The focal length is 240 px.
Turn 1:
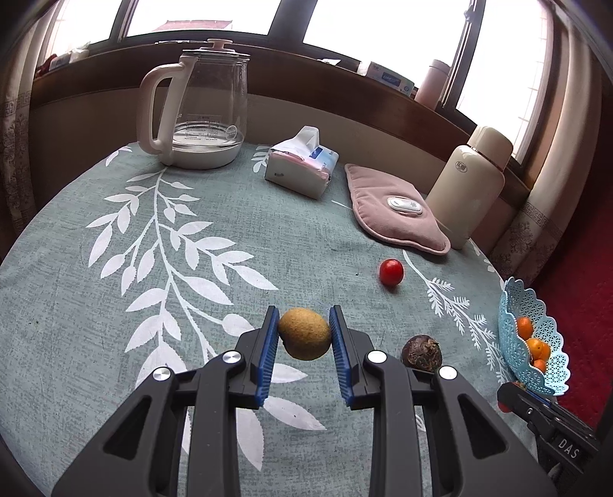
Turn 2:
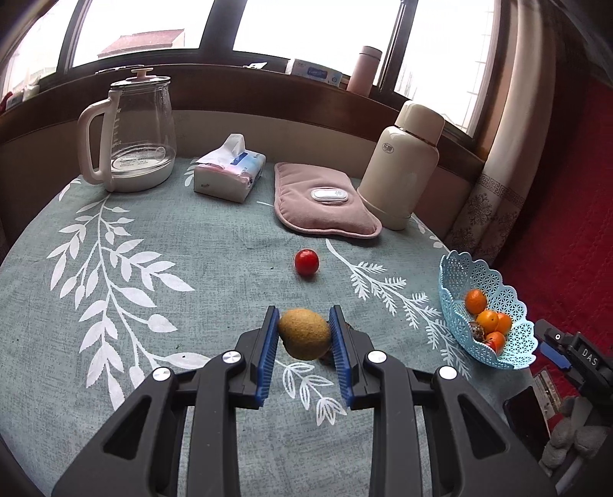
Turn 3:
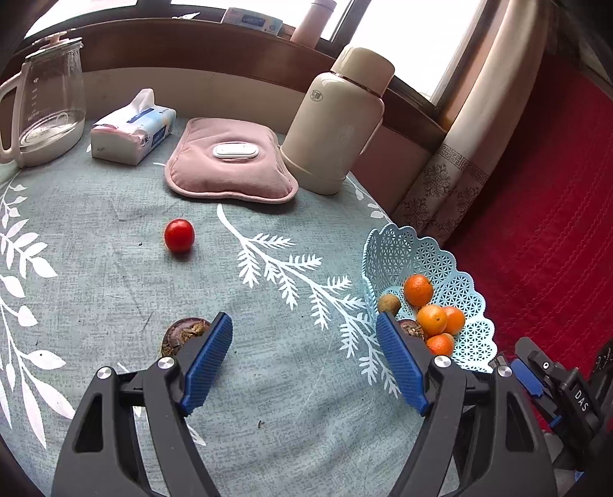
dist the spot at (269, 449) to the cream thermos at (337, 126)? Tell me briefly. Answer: Best guess: 0.370 m.
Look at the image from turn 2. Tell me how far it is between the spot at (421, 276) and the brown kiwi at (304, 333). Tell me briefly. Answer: Around 0.294 m.
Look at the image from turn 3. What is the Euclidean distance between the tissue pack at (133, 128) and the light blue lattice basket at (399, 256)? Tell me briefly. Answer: About 0.393 m.
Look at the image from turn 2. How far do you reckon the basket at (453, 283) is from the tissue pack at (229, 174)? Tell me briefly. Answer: I'd say 0.387 m.
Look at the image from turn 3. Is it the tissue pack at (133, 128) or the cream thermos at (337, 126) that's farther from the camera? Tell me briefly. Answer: The cream thermos is deeper.
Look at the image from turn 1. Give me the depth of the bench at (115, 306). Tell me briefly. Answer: Roughly 0.134 m.
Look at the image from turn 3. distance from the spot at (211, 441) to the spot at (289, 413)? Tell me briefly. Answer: About 0.060 m.
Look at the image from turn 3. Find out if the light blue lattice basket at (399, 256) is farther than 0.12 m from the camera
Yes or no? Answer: Yes
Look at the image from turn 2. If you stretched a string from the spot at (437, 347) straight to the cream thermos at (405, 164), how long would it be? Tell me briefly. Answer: Just about 0.301 m.
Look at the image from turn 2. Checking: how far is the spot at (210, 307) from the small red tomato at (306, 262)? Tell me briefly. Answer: I'd say 0.116 m.
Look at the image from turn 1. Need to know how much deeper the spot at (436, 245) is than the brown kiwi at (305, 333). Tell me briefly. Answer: Just about 0.208 m.
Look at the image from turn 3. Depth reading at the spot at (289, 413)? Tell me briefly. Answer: Somewhere near 0.140 m.
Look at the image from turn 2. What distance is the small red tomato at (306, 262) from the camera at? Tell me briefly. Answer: 0.265 m or so.
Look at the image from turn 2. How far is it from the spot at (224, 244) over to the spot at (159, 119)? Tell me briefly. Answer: The distance is about 0.257 m.
